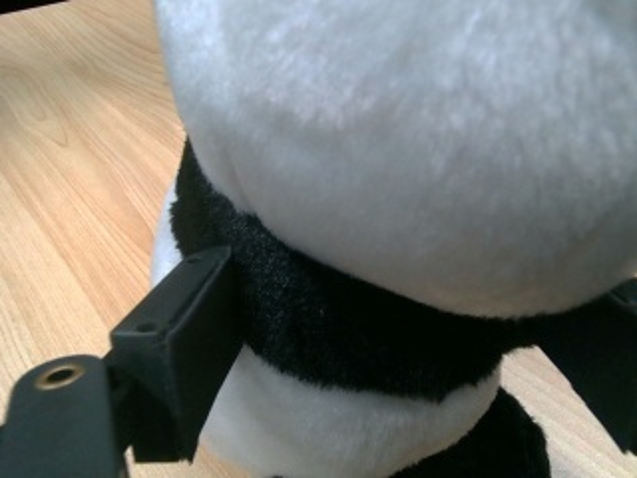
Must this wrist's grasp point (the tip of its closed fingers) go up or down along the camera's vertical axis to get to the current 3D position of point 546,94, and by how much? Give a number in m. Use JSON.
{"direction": "up", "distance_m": 0.023}

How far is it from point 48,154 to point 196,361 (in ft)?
1.007

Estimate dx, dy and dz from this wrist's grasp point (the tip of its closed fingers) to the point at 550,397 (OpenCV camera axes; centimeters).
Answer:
(8.1, 6.1, 6.5)

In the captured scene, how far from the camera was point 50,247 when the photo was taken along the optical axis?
0.821 feet

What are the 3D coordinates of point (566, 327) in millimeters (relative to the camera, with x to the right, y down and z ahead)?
(49, 17, 81)

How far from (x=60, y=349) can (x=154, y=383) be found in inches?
6.65

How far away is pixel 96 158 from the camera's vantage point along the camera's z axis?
310 millimetres

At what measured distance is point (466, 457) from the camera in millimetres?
153

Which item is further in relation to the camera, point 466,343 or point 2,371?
point 2,371

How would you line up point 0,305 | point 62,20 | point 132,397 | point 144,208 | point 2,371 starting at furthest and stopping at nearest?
1. point 62,20
2. point 144,208
3. point 0,305
4. point 2,371
5. point 132,397

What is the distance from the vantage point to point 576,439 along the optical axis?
0.165 metres

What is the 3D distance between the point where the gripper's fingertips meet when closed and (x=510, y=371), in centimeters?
11.4

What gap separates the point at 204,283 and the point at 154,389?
0.75 inches

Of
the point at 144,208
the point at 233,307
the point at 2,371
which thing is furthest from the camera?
the point at 144,208

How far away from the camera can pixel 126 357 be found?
0.213ft

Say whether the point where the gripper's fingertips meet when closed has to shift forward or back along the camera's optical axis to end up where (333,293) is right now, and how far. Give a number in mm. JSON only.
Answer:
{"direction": "back", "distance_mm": 33}

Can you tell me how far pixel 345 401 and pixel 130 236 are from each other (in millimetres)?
207

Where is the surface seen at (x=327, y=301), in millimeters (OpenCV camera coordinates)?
(2, 11, 79)

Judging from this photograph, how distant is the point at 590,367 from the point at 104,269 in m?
0.230

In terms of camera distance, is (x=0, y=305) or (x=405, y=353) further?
(x=0, y=305)

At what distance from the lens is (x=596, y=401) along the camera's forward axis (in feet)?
0.242

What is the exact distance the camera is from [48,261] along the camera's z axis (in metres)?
0.243

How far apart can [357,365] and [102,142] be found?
30.6 cm

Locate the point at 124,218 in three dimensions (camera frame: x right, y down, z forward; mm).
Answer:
(-114, -12, 265)

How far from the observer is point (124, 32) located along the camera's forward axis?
18.41 inches

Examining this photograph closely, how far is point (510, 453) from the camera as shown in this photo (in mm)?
155
